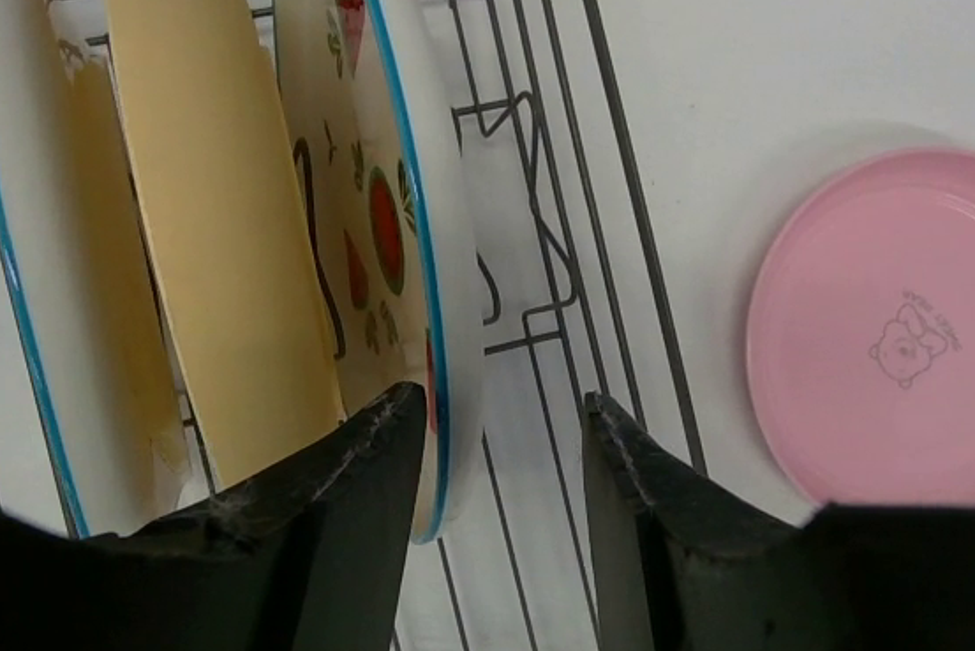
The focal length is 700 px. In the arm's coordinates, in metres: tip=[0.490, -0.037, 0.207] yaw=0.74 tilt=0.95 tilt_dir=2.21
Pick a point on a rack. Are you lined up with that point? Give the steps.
Rack: at (556, 344)
Where the gripper would land if lowered vertically: (464, 382)
Error right in the picture ≈ 0.045 m
Error up in the picture ≈ 0.018 m
Picture right, in the arm's axes = (cos(yaw), sin(yaw)) = (cos(0.74), sin(0.74)) = (0.738, 0.674)
Picture up, in the arm's axes = (-sin(yaw), cos(yaw)) = (-0.674, 0.738)
Move = error right × picture right + error up × picture up = 0.045 × (0.738, 0.674) + 0.018 × (-0.674, 0.738) = (0.021, 0.044) m
Target = tip + move = (0.490, -0.037) + (0.021, 0.044) = (0.511, 0.007) m
Length of the move = √(0.021² + 0.044²) = 0.049 m
Lined up (within 0.02 m)? 0.049 ≥ 0.02, so no
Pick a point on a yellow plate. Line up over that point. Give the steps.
Yellow plate: at (200, 99)
Where the gripper would land if lowered vertically: (464, 382)
Error right in the picture ≈ -0.060 m
Error up in the picture ≈ 0.059 m
Picture right, in the arm's axes = (cos(yaw), sin(yaw)) = (cos(0.74), sin(0.74)) = (0.738, 0.674)
Picture up, in the arm's axes = (-sin(yaw), cos(yaw)) = (-0.674, 0.738)
Move = error right × picture right + error up × picture up = -0.060 × (0.738, 0.674) + 0.059 × (-0.674, 0.738) = (-0.084, 0.003) m
Target = tip + move = (0.490, -0.037) + (-0.084, 0.003) = (0.406, -0.034) m
Length of the move = √((-0.084)² + 0.003²) = 0.084 m
Already lined up (within 0.02 m)? 0.084 ≥ 0.02, so no
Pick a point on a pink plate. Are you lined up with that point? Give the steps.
Pink plate: at (921, 320)
Where the gripper would land if lowered vertically: (464, 382)
Error right in the picture ≈ 0.235 m
Error up in the picture ≈ 0.032 m
Picture right, in the arm's axes = (cos(yaw), sin(yaw)) = (cos(0.74), sin(0.74)) = (0.738, 0.674)
Picture up, in the arm's axes = (-sin(yaw), cos(yaw)) = (-0.674, 0.738)
Move = error right × picture right + error up × picture up = 0.235 × (0.738, 0.674) + 0.032 × (-0.674, 0.738) = (0.152, 0.182) m
Target = tip + move = (0.490, -0.037) + (0.152, 0.182) = (0.642, 0.145) m
Length of the move = √(0.152² + 0.182²) = 0.237 m
Lined up (within 0.02 m)? 0.237 ≥ 0.02, so no
